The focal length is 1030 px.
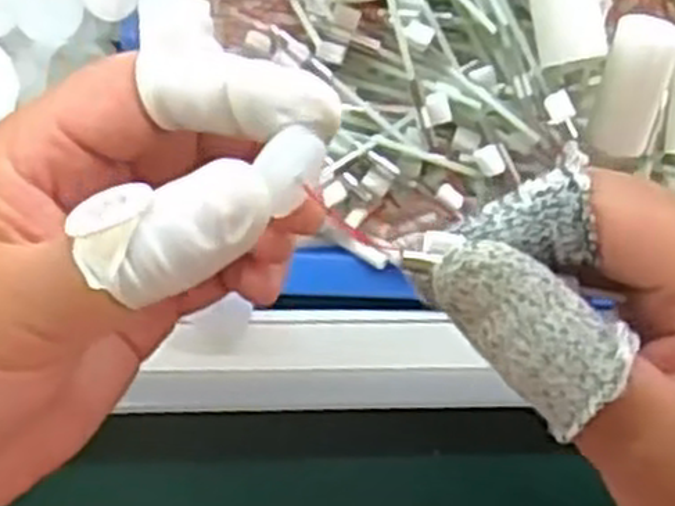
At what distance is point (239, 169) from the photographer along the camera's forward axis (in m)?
0.225

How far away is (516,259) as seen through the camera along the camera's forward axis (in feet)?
0.761

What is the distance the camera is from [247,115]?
9.33 inches

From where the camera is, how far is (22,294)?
220 millimetres

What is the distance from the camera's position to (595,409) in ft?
0.732

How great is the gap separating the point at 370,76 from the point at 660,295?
137 millimetres

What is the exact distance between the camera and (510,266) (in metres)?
0.231

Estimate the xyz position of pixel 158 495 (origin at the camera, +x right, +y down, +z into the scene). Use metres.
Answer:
(-0.067, 0.091, 0.385)

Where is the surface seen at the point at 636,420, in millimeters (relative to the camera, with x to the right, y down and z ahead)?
(67, 38, 227)

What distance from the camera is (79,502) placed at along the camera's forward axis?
0.378 meters

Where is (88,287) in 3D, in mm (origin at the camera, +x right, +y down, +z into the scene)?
(-53, 8, 221)

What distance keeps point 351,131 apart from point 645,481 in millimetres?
148

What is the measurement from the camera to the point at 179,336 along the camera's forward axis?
1.102ft

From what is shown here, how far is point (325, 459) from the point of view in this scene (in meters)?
0.393
